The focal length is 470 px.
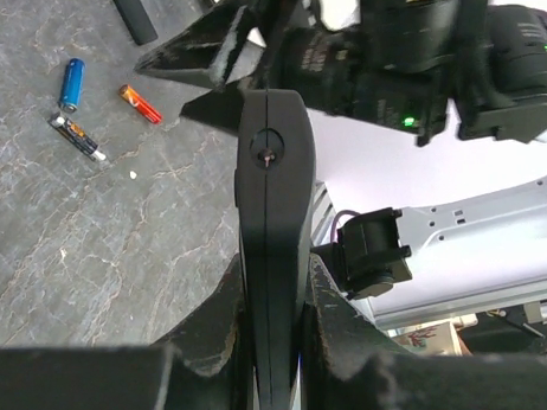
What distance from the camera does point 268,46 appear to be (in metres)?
0.315

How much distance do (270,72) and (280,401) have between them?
239 mm

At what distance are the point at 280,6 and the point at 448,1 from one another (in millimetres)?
127

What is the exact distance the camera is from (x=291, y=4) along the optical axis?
318 millimetres

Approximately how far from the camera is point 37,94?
0.298 m

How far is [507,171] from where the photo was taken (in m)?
0.767

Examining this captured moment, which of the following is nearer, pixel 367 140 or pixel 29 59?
pixel 29 59

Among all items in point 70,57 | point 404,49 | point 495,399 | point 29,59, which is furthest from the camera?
point 70,57

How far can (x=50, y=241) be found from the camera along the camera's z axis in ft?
0.902

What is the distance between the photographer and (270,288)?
0.271 ft

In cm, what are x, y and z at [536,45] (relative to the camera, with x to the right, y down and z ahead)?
(16.1, -9.7, 27.6)

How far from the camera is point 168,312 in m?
0.355

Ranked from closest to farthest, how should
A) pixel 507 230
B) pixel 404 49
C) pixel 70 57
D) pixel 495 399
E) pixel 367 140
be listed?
pixel 495 399
pixel 404 49
pixel 70 57
pixel 507 230
pixel 367 140

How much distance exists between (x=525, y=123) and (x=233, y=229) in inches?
11.54

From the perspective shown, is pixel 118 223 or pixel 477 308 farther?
pixel 477 308

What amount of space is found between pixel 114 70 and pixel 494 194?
386mm

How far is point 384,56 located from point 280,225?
0.725ft

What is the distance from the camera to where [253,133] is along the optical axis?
79 millimetres

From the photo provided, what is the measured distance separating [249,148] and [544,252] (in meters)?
0.862

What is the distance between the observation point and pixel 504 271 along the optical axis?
0.822 meters

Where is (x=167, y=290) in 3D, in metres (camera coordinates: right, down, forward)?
(-0.082, 0.066, 0.361)

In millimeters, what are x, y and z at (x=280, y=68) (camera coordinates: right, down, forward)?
(4, -93, 317)

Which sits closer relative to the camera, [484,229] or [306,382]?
[306,382]
